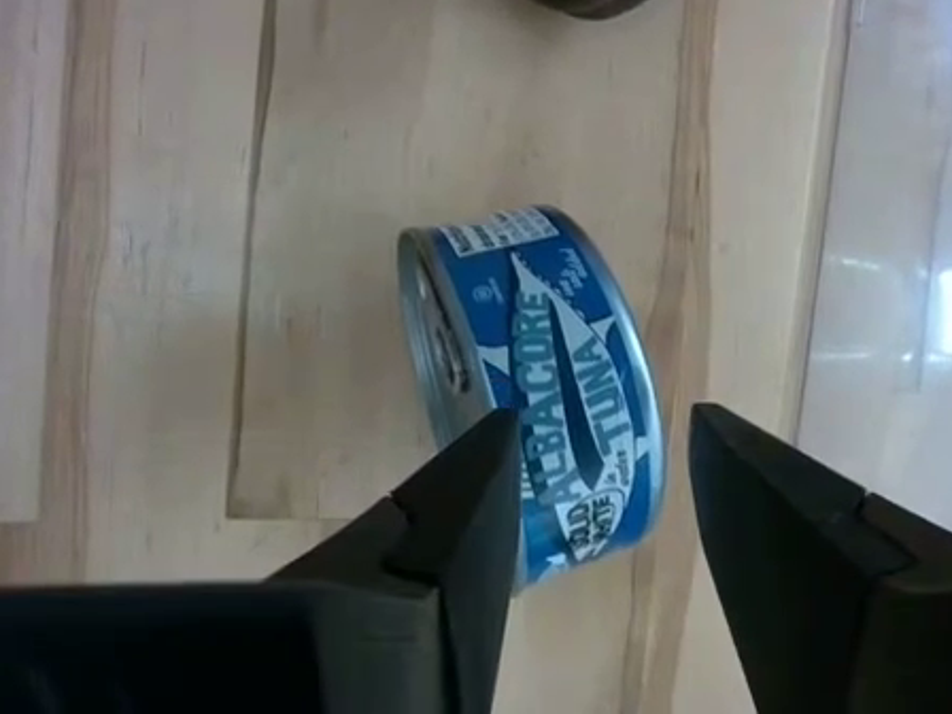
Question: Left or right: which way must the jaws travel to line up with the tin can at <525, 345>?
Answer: left

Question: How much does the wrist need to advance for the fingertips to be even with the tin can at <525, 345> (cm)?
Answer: approx. 1.9 cm

